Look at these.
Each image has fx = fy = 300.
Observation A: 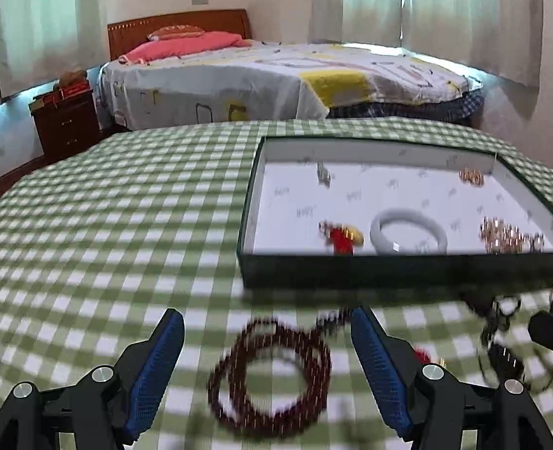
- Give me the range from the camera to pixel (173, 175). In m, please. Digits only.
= 0.350
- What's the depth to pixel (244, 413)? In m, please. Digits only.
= 0.128
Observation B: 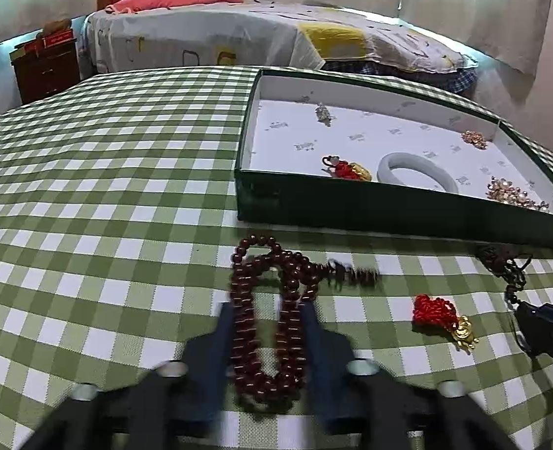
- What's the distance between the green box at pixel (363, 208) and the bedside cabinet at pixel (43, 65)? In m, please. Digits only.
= 2.132
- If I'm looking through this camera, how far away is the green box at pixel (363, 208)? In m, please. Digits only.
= 0.163
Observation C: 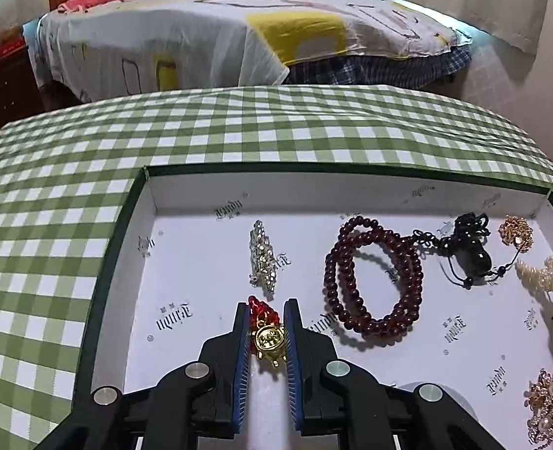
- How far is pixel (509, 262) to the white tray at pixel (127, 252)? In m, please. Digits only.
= 0.249
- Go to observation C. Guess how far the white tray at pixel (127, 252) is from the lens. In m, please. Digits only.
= 0.136
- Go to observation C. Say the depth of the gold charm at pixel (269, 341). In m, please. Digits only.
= 0.123
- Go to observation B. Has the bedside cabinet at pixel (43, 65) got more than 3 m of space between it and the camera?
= no
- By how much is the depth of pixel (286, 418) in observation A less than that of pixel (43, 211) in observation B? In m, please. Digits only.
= 0.040
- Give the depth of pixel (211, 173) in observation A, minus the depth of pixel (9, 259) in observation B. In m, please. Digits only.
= 0.217
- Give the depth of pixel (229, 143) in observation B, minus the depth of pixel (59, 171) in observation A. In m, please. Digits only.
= -0.161
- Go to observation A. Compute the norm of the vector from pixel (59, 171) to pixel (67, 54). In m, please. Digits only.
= 2.014
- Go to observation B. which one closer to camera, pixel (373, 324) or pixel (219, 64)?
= pixel (373, 324)
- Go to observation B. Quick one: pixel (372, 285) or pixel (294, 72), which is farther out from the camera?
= pixel (294, 72)
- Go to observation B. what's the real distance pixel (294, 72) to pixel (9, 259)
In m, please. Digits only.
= 0.314
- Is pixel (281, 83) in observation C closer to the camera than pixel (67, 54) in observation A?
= yes
